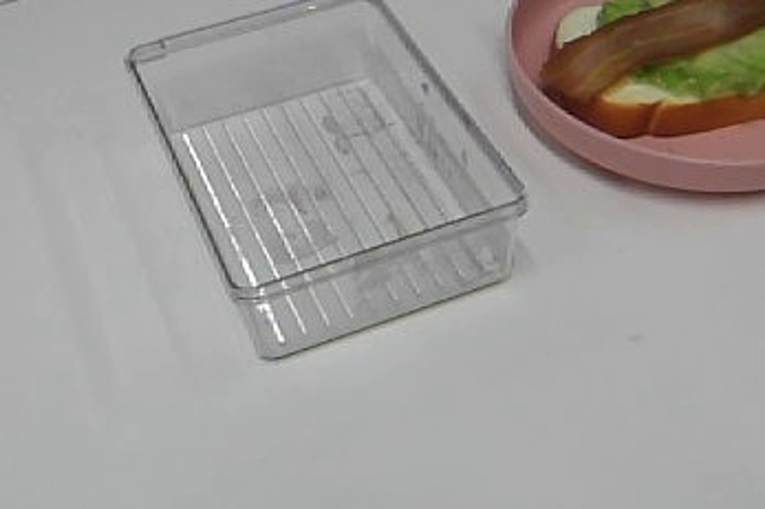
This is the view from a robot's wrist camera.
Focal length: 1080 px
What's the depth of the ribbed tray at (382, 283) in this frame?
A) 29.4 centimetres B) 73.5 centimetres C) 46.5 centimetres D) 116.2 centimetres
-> C
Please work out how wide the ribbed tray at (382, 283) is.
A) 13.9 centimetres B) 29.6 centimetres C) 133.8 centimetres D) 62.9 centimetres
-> A
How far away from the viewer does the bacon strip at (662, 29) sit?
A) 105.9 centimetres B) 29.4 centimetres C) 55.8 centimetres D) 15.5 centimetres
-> C
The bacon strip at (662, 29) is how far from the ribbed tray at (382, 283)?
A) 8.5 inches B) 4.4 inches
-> A
